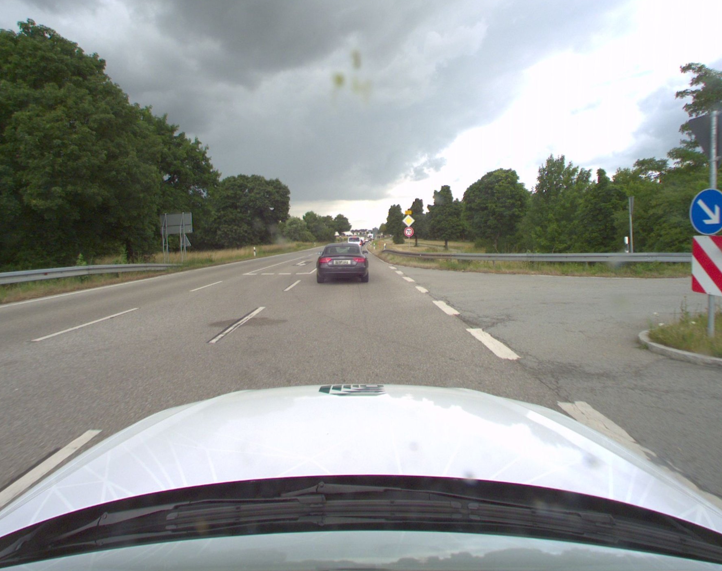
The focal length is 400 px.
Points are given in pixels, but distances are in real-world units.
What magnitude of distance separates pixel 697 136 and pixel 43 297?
30799mm

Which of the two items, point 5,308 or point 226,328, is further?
point 5,308

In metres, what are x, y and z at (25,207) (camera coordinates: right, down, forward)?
(-15.44, -3.52, 17.29)

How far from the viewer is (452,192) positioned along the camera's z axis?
63939mm

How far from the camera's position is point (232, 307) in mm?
9117

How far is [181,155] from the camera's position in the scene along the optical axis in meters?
29.2

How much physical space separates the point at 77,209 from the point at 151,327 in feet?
44.3

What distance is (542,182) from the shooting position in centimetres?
3599

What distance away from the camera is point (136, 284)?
14142 millimetres

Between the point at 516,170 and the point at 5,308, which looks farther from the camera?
the point at 516,170

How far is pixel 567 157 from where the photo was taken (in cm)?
3555

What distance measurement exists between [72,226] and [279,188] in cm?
3383

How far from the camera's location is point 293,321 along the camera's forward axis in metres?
7.48

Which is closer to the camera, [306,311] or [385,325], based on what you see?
[385,325]

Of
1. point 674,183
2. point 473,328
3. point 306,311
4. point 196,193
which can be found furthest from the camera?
point 196,193

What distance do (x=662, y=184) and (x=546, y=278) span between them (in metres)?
13.4

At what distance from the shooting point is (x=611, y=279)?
1347 centimetres

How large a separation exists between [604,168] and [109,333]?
31269mm

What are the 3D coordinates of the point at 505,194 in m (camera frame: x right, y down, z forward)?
(15.57, -9.76, 42.59)

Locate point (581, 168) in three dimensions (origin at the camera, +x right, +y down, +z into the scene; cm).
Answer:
(1857, -986, 3327)

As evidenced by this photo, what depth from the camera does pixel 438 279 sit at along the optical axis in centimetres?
1463

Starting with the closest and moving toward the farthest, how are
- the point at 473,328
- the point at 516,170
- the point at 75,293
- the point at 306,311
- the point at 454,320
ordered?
the point at 473,328, the point at 454,320, the point at 306,311, the point at 75,293, the point at 516,170

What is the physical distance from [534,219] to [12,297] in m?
37.6
